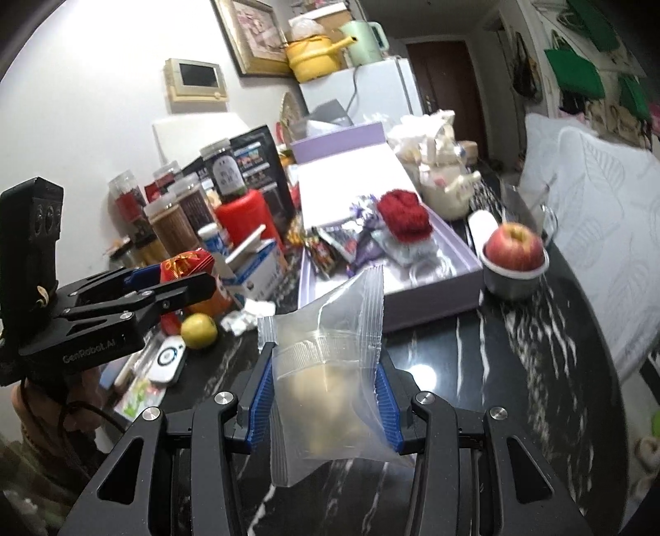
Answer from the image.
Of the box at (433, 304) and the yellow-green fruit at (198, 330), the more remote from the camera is the yellow-green fruit.
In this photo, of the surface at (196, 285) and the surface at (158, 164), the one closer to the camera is the surface at (196, 285).
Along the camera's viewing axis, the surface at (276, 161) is 51 cm out.
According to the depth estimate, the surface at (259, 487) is 18 cm from the camera.
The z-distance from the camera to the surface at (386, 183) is 46 cm.
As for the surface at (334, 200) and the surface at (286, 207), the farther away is the surface at (286, 207).
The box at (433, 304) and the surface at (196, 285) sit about 24 cm from each other.
